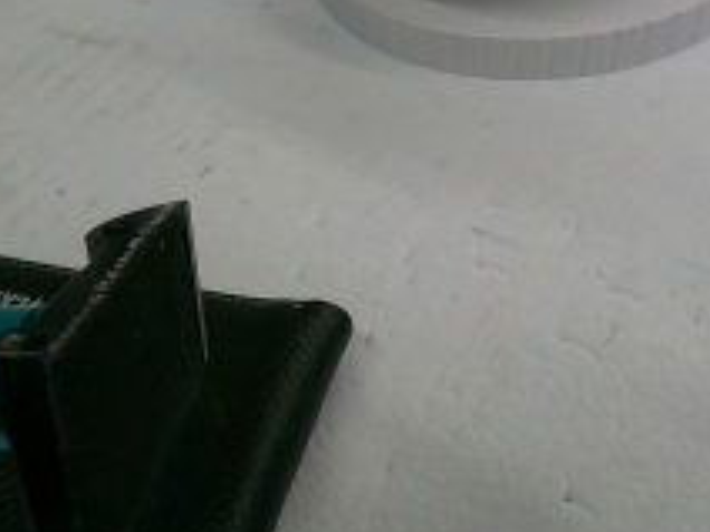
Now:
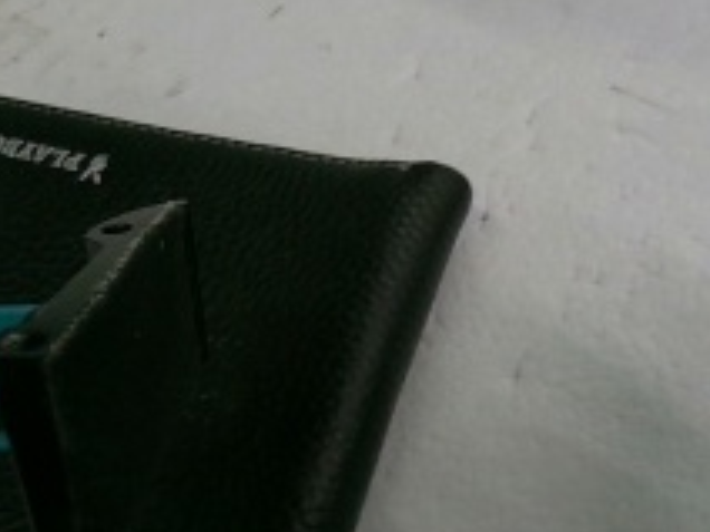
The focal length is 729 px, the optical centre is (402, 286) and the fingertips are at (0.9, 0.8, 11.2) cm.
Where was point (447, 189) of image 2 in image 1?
[331, 322]
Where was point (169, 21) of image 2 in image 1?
[117, 180]
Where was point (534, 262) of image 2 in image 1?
[406, 375]
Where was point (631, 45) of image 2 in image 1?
[490, 193]
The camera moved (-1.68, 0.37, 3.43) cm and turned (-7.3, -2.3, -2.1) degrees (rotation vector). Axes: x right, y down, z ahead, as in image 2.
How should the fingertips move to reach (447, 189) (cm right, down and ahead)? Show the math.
Same point in image 1: (331, 322)
Lens distortion: small
Corrected for the turn = (331, 322) rotated by (7.3, 2.3, 2.1) degrees = (361, 227)
Disparity in x = 361 - 447 = -86 px
Pixels from centre = 361 - 402 = -41 px
Depth = (focal length * move right - pixels from centre * move ahead) / disparity = (729 * (-1.68) - (-41) * 3.43) / (-86) = (-1224.72 - (-140.63)) / (-86) = -1084.09 / (-86) = 12.6 cm
Right of the camera = (x - centre x) * depth / focal length = (447 - 402) * 12.6 / 729 = 0.8 cm
Down from the camera = (y - centre y) * depth / focal length = (189 - 286) * 12.6 / 729 = -1.7 cm
From the fingertips = (right, down, depth) - fingertips = (0.8, -1.7, 12.6) - (0.9, 0.8, 11.2) = (-0.1, -2.5, 1.4) cm
Would the fingertips close on that exact spot? no
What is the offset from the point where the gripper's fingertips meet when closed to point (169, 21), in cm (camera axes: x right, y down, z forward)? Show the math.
Same point in image 1: (117, 180)
Lens distortion: small
Corrected for the turn = (117, 180) rotated by (7.3, 2.3, 2.1) degrees = (149, 75)
Disparity in y = 75 - 21 = 54 px
Pixels from centre = 75 - 286 = -211 px
Depth = (focal length * move down - pixels from centre * move ahead) / disparity = (729 * 0.37 - (-211) * 3.43) / 54 = (269.73 - (-723.73)) / 54 = 993.46 / 54 = 18.4 cm
Right of the camera = (x - centre x) * depth / focal length = (169 - 402) * 18.4 / 729 = -5.9 cm
Down from the camera = (y - centre y) * depth / focal length = (21 - 286) * 18.4 / 729 = -6.7 cm
From the fingertips = (right, down, depth) - fingertips = (-5.9, -6.7, 18.4) - (0.9, 0.8, 11.2) = (-6.8, -7.5, 7.2) cm
Would the fingertips close on that exact spot? no
